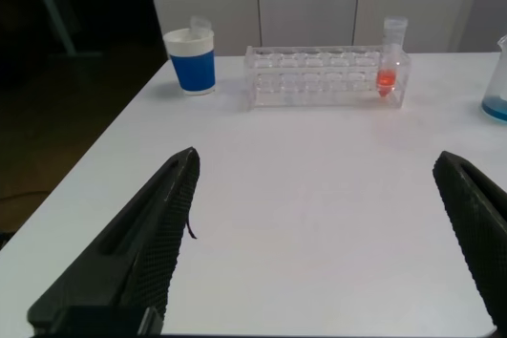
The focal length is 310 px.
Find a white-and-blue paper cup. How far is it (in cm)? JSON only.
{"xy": [190, 52], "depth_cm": 46.8}
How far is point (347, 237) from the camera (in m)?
0.285
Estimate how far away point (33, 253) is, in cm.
27.6
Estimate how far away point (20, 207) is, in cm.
141.5
